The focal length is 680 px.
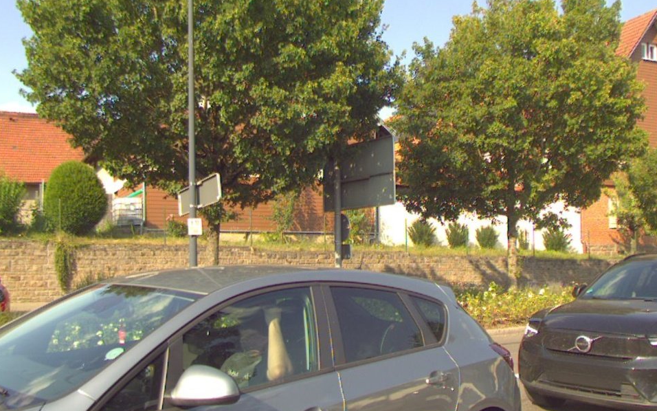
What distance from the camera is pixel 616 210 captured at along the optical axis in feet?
111

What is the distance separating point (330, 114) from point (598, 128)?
8851 mm

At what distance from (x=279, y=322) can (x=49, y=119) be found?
1229 cm

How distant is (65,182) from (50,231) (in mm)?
1728

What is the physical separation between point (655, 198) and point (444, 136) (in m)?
12.0

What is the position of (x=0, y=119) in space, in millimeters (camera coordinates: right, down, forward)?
(-20277, -5104, 41442)

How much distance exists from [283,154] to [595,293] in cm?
675

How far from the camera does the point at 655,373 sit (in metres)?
5.89

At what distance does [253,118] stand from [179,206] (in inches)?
78.6

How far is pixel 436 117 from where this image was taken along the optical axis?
1869 centimetres

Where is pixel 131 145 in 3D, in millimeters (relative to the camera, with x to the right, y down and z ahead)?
(-4067, -1195, 13967)

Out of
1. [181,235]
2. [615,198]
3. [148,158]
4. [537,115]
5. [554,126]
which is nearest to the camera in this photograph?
[148,158]

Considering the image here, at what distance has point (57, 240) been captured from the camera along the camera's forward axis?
812 inches

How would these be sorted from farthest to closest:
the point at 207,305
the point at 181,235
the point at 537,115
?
the point at 181,235 > the point at 537,115 > the point at 207,305

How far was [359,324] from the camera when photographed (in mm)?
3944

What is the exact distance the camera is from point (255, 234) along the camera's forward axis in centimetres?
2752

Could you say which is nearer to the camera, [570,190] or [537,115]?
[537,115]

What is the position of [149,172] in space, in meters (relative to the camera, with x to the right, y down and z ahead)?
(-3.67, -0.66, 13.83)

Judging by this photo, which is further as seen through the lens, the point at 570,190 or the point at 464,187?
the point at 464,187

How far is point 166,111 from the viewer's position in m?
12.9

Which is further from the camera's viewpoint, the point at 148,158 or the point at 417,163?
the point at 417,163

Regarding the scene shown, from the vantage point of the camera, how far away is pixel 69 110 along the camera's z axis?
1228 cm

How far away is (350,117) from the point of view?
1250cm
